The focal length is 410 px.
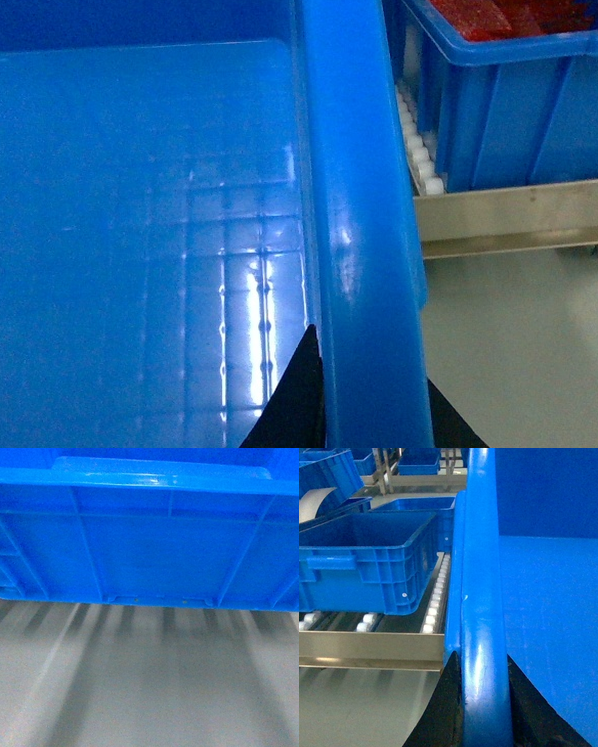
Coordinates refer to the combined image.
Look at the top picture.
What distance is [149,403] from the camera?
0.204 metres

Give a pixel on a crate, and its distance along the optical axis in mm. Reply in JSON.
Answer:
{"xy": [523, 100], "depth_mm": 403}

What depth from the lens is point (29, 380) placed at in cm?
21.1

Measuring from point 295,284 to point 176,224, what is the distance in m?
0.078

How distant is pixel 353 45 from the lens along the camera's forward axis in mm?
84

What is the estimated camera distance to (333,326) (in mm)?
68

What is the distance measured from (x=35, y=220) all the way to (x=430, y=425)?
0.842ft

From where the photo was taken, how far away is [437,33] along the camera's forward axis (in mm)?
368

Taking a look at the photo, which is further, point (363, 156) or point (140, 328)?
point (140, 328)

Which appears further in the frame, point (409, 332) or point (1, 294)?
point (1, 294)

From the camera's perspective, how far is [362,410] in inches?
2.50

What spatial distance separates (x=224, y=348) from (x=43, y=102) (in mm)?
199

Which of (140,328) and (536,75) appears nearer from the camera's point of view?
(140,328)

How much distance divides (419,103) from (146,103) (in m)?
0.340

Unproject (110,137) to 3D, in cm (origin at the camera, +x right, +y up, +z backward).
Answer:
(-11.8, 5.4, -26.5)

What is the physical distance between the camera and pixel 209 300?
0.224 metres

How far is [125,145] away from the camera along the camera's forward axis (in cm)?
26.3

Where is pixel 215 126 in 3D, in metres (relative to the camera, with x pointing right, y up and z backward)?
(-0.053, 0.062, -0.268)
